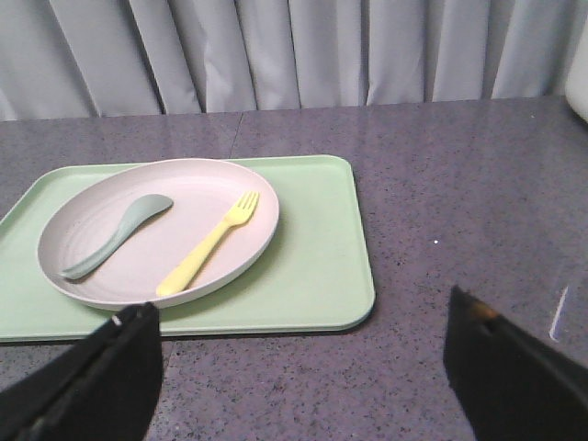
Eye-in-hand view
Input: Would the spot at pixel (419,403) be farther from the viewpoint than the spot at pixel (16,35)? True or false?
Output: False.
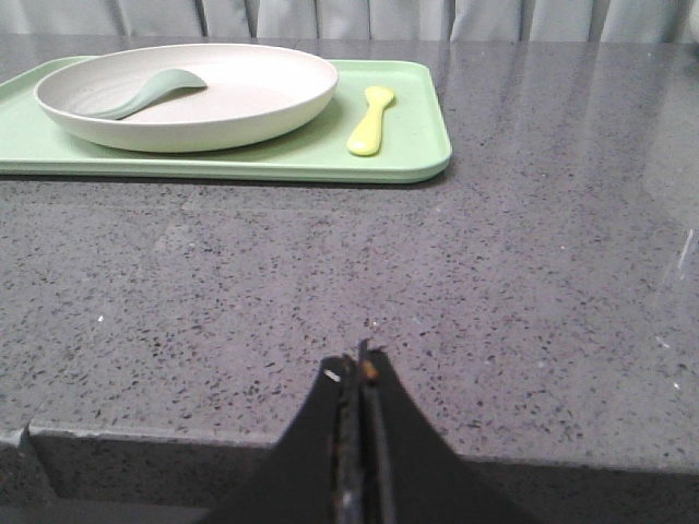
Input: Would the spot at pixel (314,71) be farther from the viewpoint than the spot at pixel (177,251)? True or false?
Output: True.
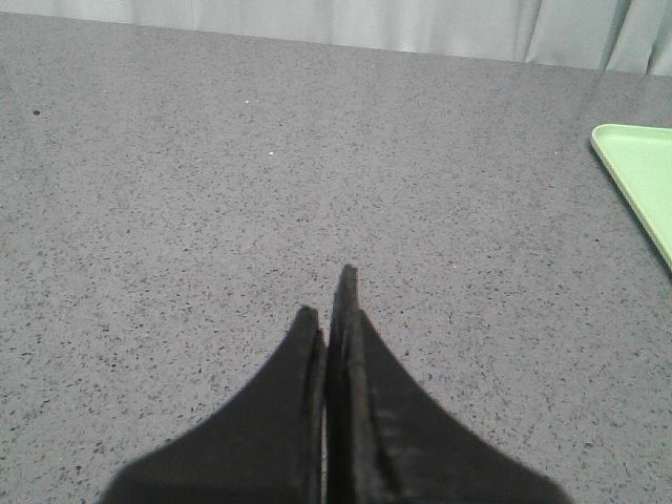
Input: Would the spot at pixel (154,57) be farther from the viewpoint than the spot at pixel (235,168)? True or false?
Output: True.
